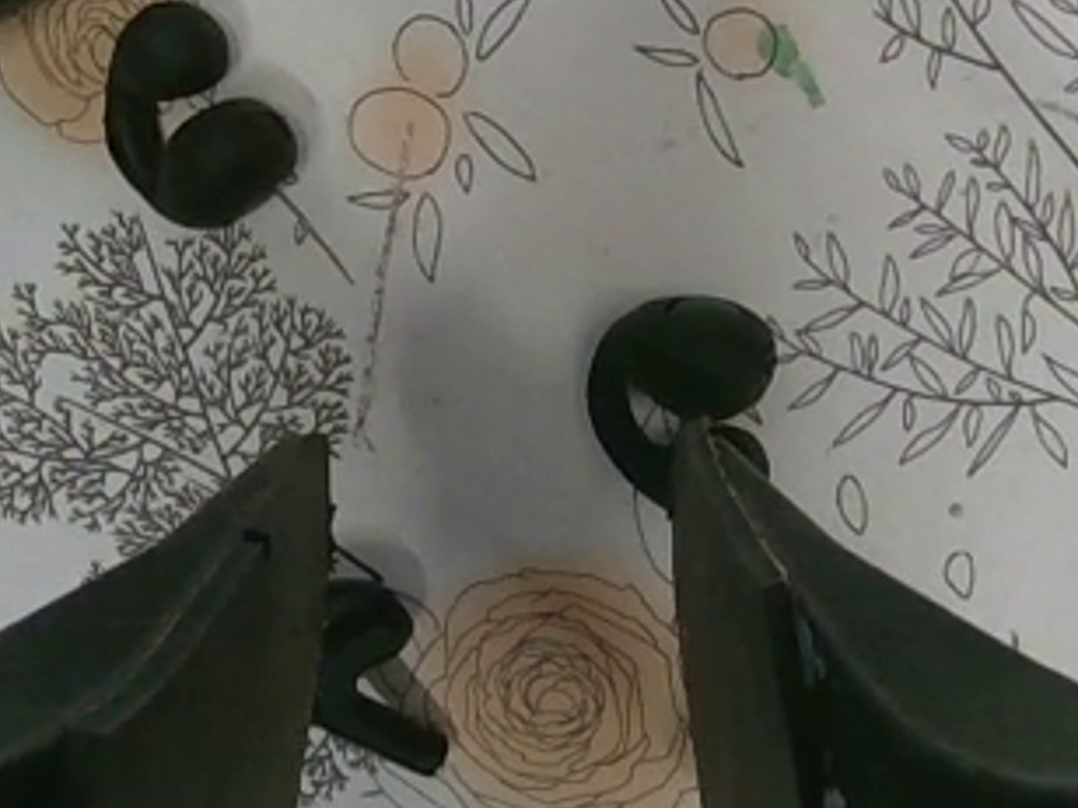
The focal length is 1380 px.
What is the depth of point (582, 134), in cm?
16.3
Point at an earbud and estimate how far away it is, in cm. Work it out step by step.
Location: (204, 176)
Endpoints: (123, 30), (249, 212)
Size in pixels = sqrt((249 - 123)^2 + (212 - 30)^2) = 221 px
Real size ≈ 2.6 cm
Distance = focal length * real size / size in pixels = 1380 * 2.6 / 221 = 16.2 cm
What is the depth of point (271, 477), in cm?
12.7
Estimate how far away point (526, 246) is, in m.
0.168
